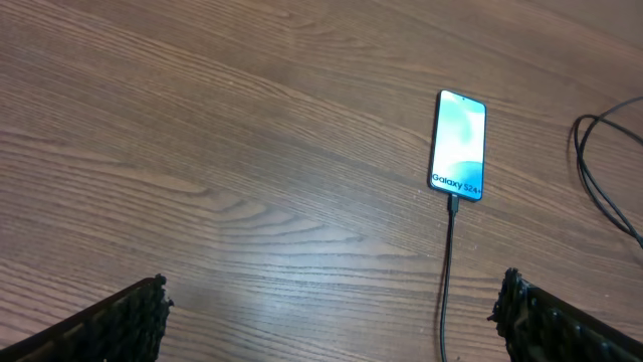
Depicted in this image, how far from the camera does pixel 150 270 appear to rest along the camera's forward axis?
0.316 meters

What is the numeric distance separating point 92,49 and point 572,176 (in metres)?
0.669

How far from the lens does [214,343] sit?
308mm

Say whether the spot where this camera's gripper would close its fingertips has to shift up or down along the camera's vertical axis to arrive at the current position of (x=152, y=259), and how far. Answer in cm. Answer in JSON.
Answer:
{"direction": "down", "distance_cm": 4.3}

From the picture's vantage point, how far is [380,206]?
396mm

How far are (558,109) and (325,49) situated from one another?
0.394 metres

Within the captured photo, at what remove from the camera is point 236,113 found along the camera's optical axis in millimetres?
394

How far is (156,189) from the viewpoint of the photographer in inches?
13.49

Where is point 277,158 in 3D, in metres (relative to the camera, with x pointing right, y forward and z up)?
(-0.053, 0.386, 0.027)

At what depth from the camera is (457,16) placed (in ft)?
1.802

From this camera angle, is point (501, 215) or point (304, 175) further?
point (501, 215)

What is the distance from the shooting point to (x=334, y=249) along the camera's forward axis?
0.364m

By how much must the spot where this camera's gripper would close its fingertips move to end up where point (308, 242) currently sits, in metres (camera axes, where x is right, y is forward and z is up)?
(-0.014, 0.266, -0.034)

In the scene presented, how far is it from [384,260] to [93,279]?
293mm

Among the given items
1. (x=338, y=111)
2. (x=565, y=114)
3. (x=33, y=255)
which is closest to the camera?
(x=33, y=255)

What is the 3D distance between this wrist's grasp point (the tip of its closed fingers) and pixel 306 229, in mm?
271

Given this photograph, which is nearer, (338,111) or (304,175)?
(304,175)

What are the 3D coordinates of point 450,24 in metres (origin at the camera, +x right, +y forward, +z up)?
(0.212, 0.538, 0.260)

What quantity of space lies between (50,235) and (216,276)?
0.159m

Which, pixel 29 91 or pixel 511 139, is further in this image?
pixel 511 139

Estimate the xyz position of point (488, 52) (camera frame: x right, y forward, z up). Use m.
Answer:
(0.275, 0.536, 0.213)

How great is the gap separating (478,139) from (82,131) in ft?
1.600

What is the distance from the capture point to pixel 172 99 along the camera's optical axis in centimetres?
38.1

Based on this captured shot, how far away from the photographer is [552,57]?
0.571m

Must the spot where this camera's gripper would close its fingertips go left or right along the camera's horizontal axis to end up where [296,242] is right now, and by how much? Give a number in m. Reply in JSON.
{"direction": "left", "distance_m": 0.027}

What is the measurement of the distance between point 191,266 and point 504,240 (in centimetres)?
38.0

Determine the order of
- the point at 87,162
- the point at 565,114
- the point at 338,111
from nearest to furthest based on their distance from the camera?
the point at 87,162 → the point at 338,111 → the point at 565,114
